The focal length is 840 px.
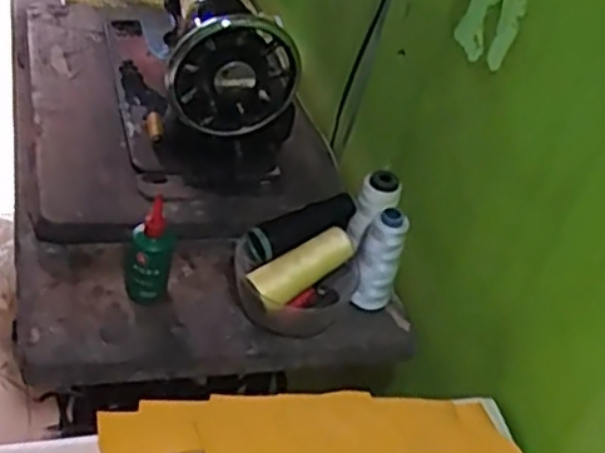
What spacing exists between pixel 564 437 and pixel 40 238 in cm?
53.0

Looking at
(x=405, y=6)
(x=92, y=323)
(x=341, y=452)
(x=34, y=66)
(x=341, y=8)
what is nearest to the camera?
(x=341, y=452)

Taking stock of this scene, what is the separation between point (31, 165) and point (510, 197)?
0.517 meters

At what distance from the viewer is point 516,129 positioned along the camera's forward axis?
78.7 cm

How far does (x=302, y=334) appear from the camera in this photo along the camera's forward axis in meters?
0.839

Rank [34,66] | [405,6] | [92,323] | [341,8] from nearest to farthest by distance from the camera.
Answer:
[92,323] < [405,6] < [34,66] < [341,8]

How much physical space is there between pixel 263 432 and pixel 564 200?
31.7 cm

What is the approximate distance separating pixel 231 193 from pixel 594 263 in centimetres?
40.5

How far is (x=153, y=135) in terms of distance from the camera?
39.63 inches

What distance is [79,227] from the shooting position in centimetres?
88.3

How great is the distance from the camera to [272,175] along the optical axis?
1.022 meters

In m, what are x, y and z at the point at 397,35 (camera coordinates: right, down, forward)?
(0.110, -0.222, 0.971)

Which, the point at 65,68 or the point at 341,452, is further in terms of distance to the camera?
the point at 65,68

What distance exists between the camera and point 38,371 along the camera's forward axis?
2.474ft

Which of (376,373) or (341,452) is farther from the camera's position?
(376,373)

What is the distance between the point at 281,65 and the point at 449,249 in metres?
0.267

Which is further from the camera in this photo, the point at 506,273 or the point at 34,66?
the point at 34,66

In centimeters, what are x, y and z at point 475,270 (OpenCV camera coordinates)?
(17.4, 4.4, 86.8)

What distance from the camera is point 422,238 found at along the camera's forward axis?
96.1cm

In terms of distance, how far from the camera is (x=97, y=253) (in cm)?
86.6

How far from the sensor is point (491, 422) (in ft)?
2.560

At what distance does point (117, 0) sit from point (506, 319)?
31.28 inches

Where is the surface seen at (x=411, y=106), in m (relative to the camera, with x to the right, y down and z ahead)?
(0.126, -0.140, 0.981)
